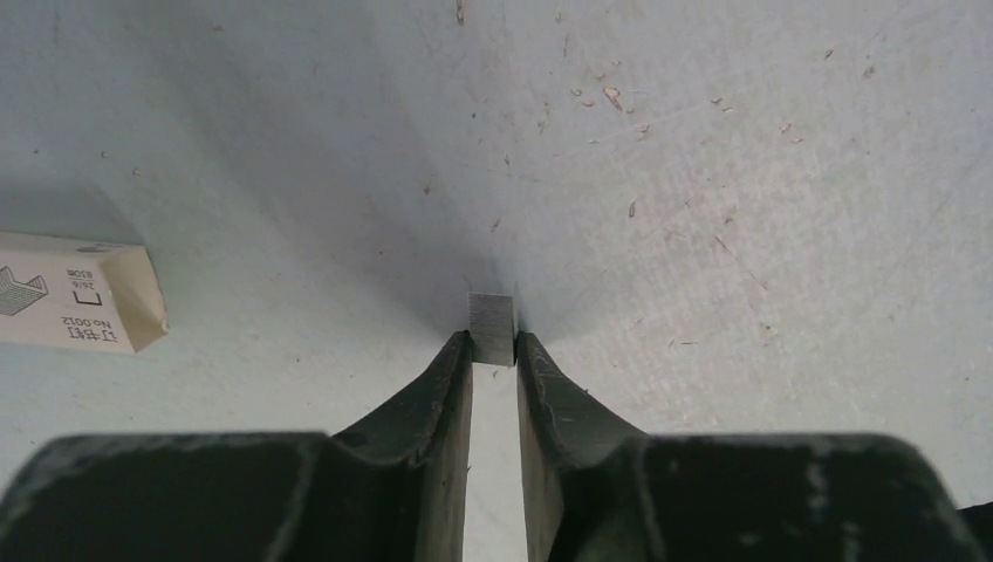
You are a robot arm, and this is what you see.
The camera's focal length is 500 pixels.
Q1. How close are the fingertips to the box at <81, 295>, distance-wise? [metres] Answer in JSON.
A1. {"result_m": 0.11}

